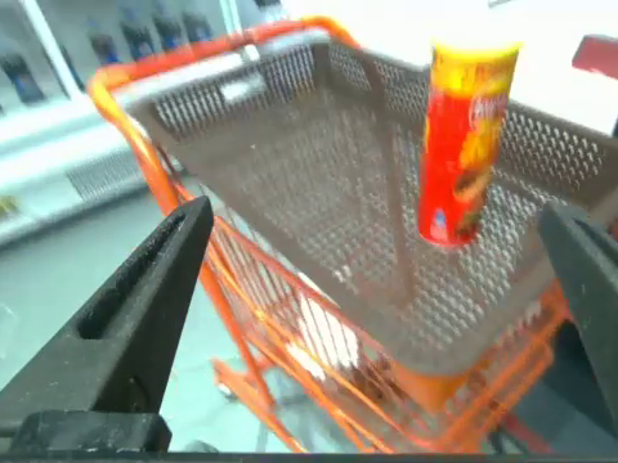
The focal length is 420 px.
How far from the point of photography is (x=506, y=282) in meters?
0.381

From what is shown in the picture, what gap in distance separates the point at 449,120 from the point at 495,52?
0.191 feet

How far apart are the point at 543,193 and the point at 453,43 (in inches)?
10.06

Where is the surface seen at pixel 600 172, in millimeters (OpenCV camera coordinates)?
(306, -62, 417)

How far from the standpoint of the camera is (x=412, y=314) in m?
0.366

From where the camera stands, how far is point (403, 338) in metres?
0.270

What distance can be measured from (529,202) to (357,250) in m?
0.206

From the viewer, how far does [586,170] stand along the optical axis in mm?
428

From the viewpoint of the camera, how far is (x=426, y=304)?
0.374 meters

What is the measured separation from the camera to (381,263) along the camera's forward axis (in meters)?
0.414

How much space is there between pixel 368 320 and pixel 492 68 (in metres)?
0.201

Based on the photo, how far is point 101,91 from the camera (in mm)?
530

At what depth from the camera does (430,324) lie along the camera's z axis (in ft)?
1.166

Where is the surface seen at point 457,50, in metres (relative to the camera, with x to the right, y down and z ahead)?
(0.105, -0.128, 0.290)

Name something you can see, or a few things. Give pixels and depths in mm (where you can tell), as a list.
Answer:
- can (461,142): 335 mm
- basket (316,153)
